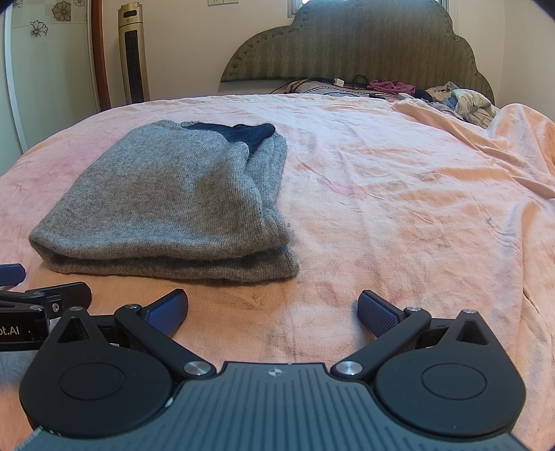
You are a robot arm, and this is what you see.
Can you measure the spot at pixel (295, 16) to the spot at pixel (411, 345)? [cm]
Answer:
Roughly 154.0 cm.
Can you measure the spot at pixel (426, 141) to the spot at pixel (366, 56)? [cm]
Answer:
Roughly 120.1 cm.
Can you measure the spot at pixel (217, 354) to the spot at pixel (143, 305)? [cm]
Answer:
Roughly 5.8 cm.
